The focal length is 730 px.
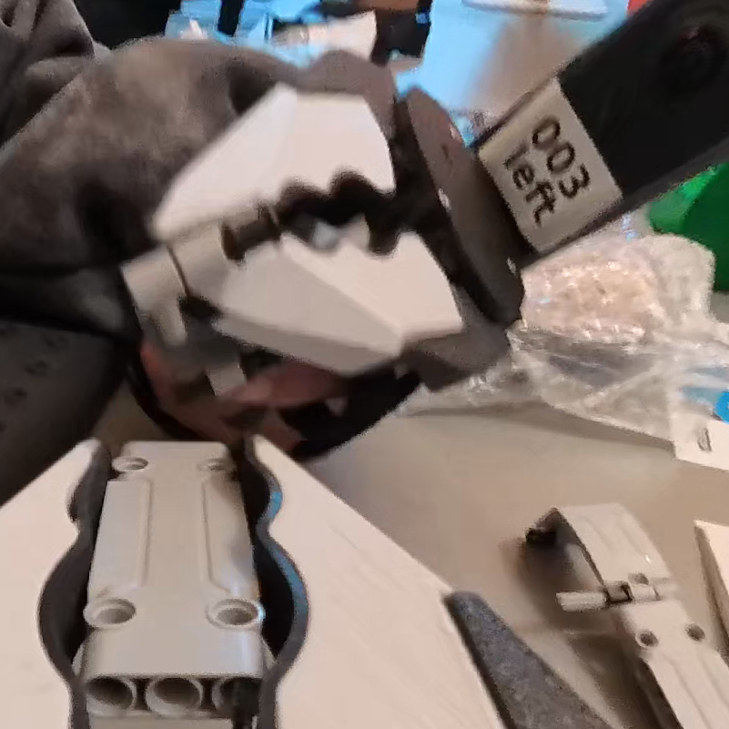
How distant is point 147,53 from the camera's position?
0.927 ft

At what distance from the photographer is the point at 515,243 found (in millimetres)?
267

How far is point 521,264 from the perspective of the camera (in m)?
0.268

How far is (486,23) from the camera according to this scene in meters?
0.997

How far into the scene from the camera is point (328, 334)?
155 millimetres

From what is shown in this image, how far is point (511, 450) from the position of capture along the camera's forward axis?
0.334 metres
